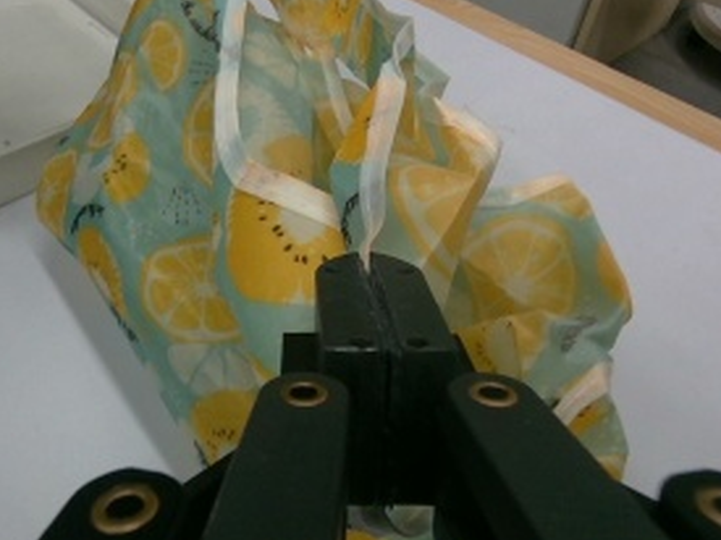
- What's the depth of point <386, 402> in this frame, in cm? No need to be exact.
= 8
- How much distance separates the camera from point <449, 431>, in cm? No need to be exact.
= 7
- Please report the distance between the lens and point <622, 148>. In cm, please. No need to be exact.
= 40
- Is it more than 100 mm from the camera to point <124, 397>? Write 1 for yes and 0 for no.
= 1
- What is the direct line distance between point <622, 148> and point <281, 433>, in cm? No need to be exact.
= 40
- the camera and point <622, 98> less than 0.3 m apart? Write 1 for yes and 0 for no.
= 0
